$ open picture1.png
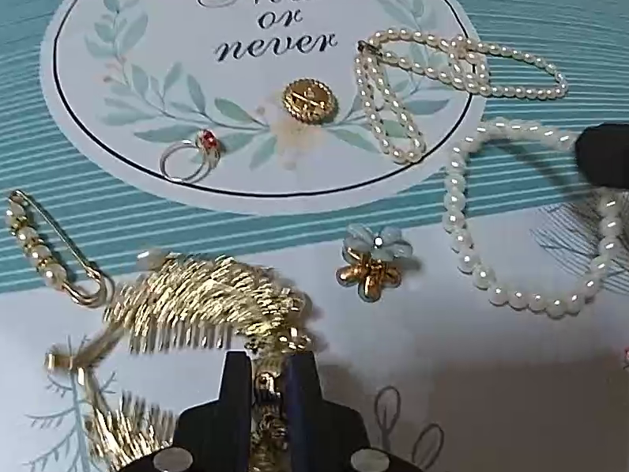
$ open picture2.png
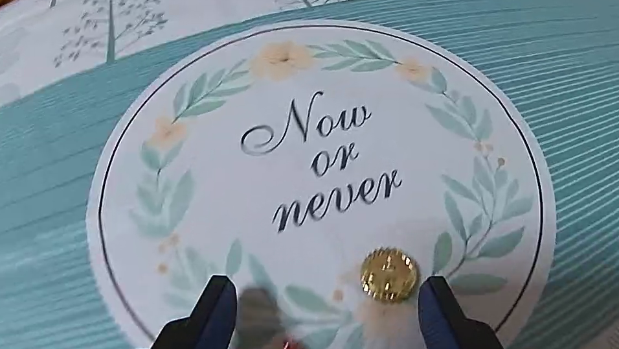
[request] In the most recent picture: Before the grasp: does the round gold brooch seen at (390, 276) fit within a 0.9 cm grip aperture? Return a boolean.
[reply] False
